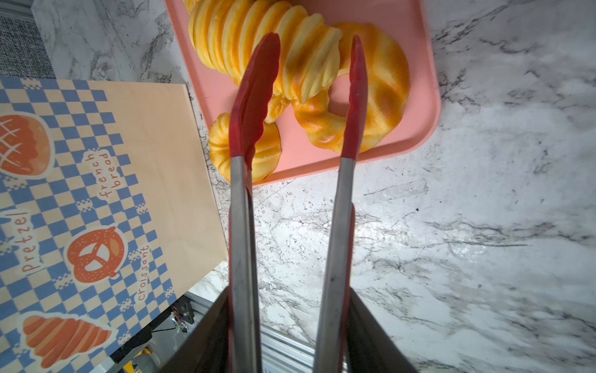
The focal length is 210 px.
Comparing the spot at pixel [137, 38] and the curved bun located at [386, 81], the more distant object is the spot at pixel [137, 38].
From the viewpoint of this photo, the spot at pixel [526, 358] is 19.0 centimetres away.
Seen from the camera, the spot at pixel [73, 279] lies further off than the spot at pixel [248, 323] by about 13.0 centimetres.
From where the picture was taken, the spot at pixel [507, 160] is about 16.2 centimetres away.
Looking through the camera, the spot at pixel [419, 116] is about 18.0 centimetres away.
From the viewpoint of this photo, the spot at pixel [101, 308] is 22.8 centimetres away.
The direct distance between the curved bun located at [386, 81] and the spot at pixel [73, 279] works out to 34.3 centimetres.
